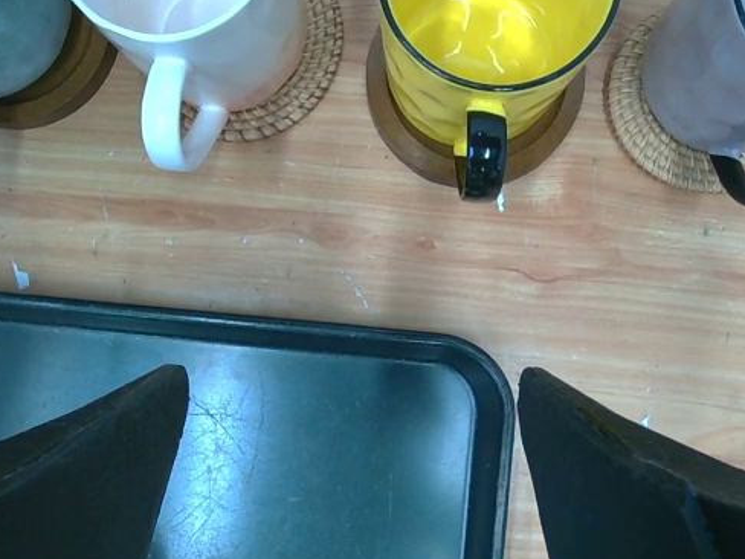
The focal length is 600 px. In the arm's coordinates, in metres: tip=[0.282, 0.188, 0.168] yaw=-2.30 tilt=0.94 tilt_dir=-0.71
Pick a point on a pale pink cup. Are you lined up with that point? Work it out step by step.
Pale pink cup: pixel (183, 12)
Spot straight below the gripper: (372, 365)
Error right in the picture ≈ -0.095 m
Error up in the picture ≈ 0.177 m
Picture right, in the arm's axes = (cos(yaw), sin(yaw)) = (cos(-2.30), sin(-2.30)) = (-0.666, -0.746)
Picture up, in the arm's axes = (-sin(yaw), cos(yaw)) = (0.746, -0.666)
Move = error right * picture right + error up * picture up = -0.095 * (-0.666, -0.746) + 0.177 * (0.746, -0.666) = (0.195, -0.047) m
Target = tip + move = (0.282, 0.188) + (0.195, -0.047) = (0.477, 0.141) m
Distance to move = sqrt(0.195^2 + (-0.047)^2) = 0.201 m
Lined up (within 0.02 m)? 0.201 >= 0.02, so no
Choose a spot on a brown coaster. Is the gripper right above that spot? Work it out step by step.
Brown coaster: pixel (52, 89)
Spot straight below the gripper: (372, 365)
Error right in the picture ≈ -0.163 m
Error up in the picture ≈ 0.141 m
Picture right, in the arm's axes = (cos(yaw), sin(yaw)) = (cos(-2.30), sin(-2.30)) = (-0.666, -0.746)
Picture up, in the arm's axes = (-sin(yaw), cos(yaw)) = (0.746, -0.666)
Move = error right * picture right + error up * picture up = -0.163 * (-0.666, -0.746) + 0.141 * (0.746, -0.666) = (0.214, 0.028) m
Target = tip + move = (0.282, 0.188) + (0.214, 0.028) = (0.496, 0.216) m
Distance to move = sqrt(0.214^2 + 0.028^2) = 0.216 m
Lined up (within 0.02 m)? 0.216 >= 0.02, so no
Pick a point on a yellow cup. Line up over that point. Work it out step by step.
Yellow cup: pixel (495, 28)
Spot straight below the gripper: (372, 365)
Error right in the picture ≈ 0.061 m
Error up in the picture ≈ 0.166 m
Picture right, in the arm's axes = (cos(yaw), sin(yaw)) = (cos(-2.30), sin(-2.30)) = (-0.666, -0.746)
Picture up, in the arm's axes = (-sin(yaw), cos(yaw)) = (0.746, -0.666)
Move = error right * picture right + error up * picture up = 0.061 * (-0.666, -0.746) + 0.166 * (0.746, -0.666) = (0.083, -0.156) m
Target = tip + move = (0.282, 0.188) + (0.083, -0.156) = (0.365, 0.032) m
Distance to move = sqrt(0.083^2 + (-0.156)^2) = 0.177 m
Lined up already (within 0.02 m)? 0.177 >= 0.02, so no
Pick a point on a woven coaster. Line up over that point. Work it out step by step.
Woven coaster: pixel (322, 54)
Spot straight below the gripper: (372, 365)
Error right in the picture ≈ -0.026 m
Error up in the picture ≈ 0.159 m
Picture right, in the arm's axes = (cos(yaw), sin(yaw)) = (cos(-2.30), sin(-2.30)) = (-0.666, -0.746)
Picture up, in the arm's axes = (-sin(yaw), cos(yaw)) = (0.746, -0.666)
Move = error right * picture right + error up * picture up = -0.026 * (-0.666, -0.746) + 0.159 * (0.746, -0.666) = (0.136, -0.086) m
Target = tip + move = (0.282, 0.188) + (0.136, -0.086) = (0.418, 0.102) m
Distance to move = sqrt(0.136^2 + (-0.086)^2) = 0.161 m
Lined up already (within 0.02 m)? 0.161 >= 0.02, so no
